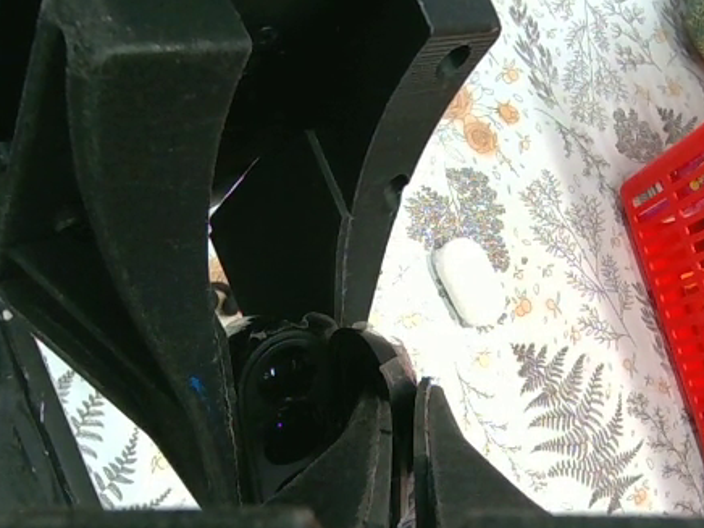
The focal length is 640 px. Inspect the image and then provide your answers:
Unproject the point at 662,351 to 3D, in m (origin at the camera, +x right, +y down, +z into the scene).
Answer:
(0.270, 0.075, 0.524)

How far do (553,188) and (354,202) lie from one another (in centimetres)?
43.4

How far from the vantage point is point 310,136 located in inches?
5.19

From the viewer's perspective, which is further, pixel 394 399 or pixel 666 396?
pixel 666 396

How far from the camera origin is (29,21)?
10.4 centimetres

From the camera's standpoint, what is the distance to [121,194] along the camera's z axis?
0.312ft

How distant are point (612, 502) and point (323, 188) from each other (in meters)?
0.45

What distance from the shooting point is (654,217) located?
50.5 cm

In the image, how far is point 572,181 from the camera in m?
0.54

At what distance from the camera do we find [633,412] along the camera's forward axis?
497 mm

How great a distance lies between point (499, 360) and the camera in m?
0.47

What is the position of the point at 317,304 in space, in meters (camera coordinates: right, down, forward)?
(-0.008, 0.009, 0.147)

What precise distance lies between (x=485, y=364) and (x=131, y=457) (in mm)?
248

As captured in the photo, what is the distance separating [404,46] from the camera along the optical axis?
111mm

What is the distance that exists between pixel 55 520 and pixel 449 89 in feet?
0.36

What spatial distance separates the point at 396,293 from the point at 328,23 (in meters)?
0.35

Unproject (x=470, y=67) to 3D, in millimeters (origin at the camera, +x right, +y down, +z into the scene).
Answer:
(23, -38, 124)

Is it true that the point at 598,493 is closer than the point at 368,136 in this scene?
No

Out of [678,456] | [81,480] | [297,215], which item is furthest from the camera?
[678,456]

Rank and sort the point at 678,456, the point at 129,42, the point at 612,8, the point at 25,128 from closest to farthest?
1. the point at 129,42
2. the point at 25,128
3. the point at 678,456
4. the point at 612,8

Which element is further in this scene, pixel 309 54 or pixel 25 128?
pixel 309 54

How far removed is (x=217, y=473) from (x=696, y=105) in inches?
25.28

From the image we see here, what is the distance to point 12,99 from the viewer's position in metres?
0.12
